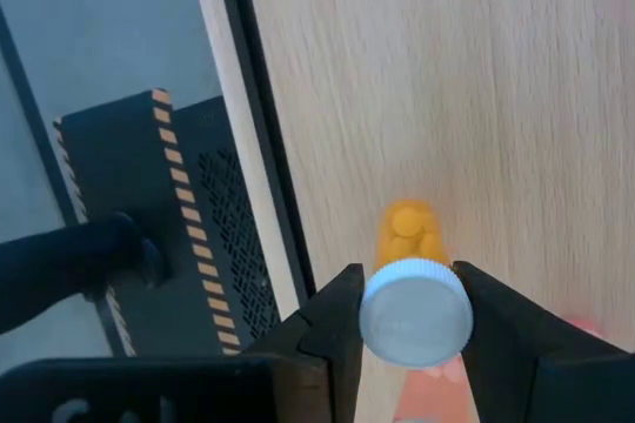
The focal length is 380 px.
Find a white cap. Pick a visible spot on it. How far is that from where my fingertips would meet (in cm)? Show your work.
Where the fingertips would meet: at (405, 281), depth ≈ 11.0 cm
White cap: at (415, 310), depth ≈ 8.2 cm
Ahead = object depth - fingertip depth = 8.2 - 11.0 = -2.8 cm
Right of the fingertips ≈ 0.0 cm
Down from the fingertips ≈ 0.2 cm
Straight-line distance = sqrt(ahead^2 + right^2 + down^2) = sqrt((-2.8)^2 + 0.0^2 + 0.2^2) = 2.8 cm
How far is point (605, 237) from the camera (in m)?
0.133
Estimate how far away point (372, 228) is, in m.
0.153
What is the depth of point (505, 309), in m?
0.075
